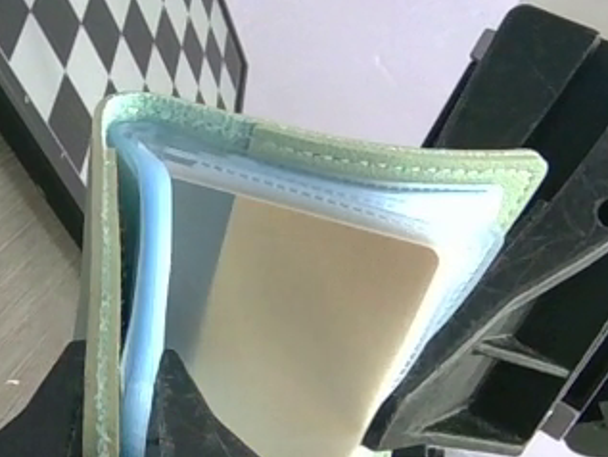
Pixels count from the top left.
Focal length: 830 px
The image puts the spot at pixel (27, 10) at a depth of 0.349 meters.
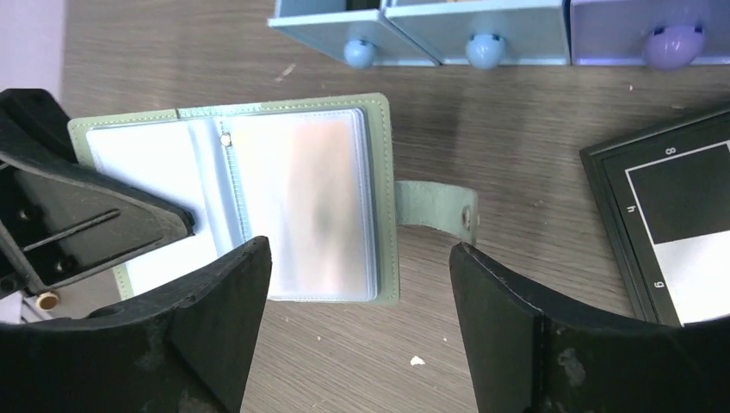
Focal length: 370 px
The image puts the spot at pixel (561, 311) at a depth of 0.078 meters.
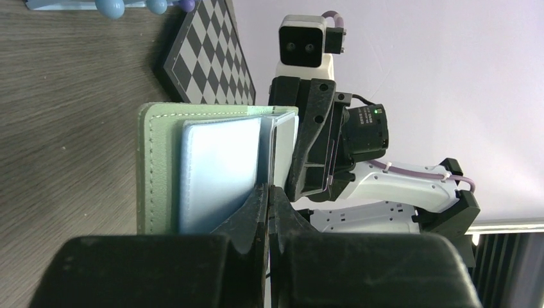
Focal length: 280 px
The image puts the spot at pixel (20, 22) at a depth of 0.178 meters.
